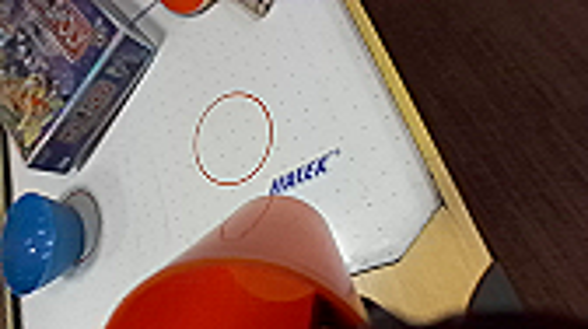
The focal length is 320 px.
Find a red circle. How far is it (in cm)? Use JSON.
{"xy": [236, 92], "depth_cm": 41.7}
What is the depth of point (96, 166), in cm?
54.3
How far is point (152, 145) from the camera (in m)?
0.48
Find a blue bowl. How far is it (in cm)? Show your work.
Location: (43, 229)
Edges: (42, 197), (42, 285)
Size in pixels = 285 - 197 = 88 px
Physical size ≈ 14.1 cm
Distance from the camera = focal length * physical size / size in pixels = 320 * 14.1 / 88 = 51.3 cm
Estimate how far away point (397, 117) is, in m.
0.32
